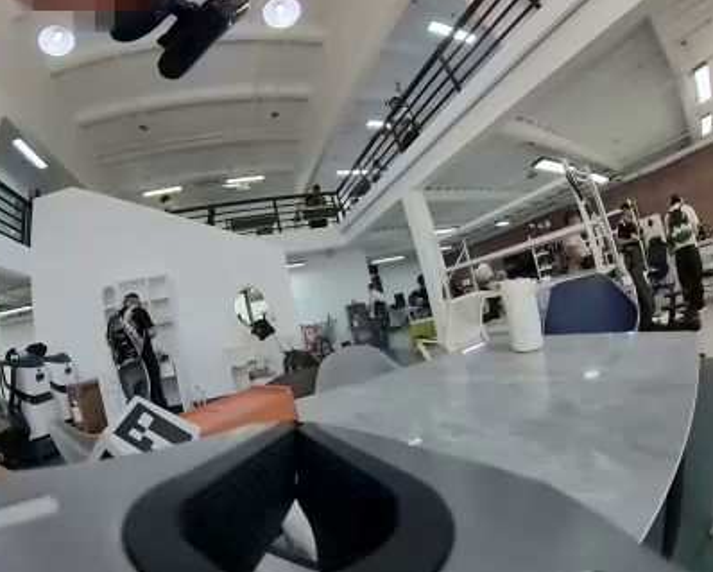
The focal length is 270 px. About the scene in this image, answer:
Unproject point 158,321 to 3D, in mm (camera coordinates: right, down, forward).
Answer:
(-2468, 458, 2809)

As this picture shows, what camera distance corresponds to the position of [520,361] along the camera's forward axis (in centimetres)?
60.2

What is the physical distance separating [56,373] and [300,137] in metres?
7.415

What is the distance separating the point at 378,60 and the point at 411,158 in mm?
3420

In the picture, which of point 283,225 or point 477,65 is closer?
point 477,65

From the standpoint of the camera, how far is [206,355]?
306.3cm

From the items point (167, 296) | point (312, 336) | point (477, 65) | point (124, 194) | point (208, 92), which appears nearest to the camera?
point (477, 65)

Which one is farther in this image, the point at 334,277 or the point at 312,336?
the point at 334,277

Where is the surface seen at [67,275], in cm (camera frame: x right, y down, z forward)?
(-386.5, -16.7, 239.0)

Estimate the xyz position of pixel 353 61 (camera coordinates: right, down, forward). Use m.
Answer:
(0.114, -3.960, 4.056)

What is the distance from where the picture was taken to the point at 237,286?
3.449 meters

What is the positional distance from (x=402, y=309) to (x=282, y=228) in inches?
170.11

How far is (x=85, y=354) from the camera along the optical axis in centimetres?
234.1

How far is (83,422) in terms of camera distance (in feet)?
6.243

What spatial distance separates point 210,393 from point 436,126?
4.282 metres

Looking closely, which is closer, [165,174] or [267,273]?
[267,273]

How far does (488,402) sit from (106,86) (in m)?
6.991

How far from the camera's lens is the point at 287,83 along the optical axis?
5.109 meters

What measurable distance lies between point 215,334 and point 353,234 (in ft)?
11.118

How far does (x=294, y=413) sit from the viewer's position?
1.664 ft

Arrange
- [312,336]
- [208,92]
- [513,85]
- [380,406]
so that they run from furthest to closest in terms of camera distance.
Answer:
[208,92] → [312,336] → [513,85] → [380,406]

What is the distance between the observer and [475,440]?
0.337 metres

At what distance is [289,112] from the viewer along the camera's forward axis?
5825mm
